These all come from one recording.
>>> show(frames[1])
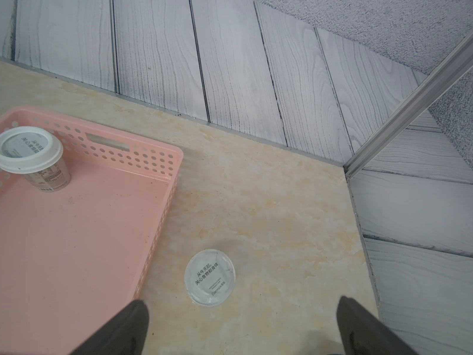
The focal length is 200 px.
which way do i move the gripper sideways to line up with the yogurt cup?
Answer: left
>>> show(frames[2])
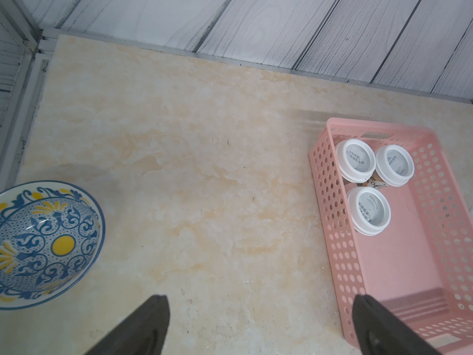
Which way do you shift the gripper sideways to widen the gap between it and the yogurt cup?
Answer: left
